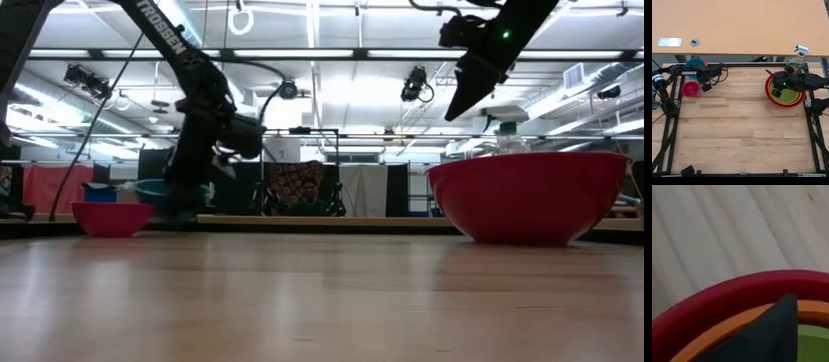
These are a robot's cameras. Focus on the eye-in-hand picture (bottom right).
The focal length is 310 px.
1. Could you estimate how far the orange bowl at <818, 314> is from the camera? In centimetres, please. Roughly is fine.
It's about 20cm away.
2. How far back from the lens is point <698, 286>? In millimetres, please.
About 294mm from the camera.
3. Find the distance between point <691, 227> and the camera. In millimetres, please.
It's about 309mm away.
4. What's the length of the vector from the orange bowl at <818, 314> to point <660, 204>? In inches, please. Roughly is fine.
Roughly 8in in a straight line.
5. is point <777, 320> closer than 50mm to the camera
No
